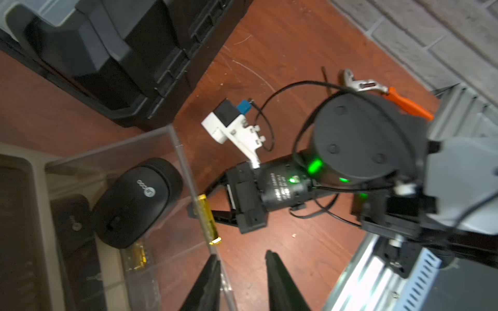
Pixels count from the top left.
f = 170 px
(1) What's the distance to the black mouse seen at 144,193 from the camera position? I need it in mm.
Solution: 178
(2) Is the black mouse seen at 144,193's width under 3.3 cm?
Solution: nope
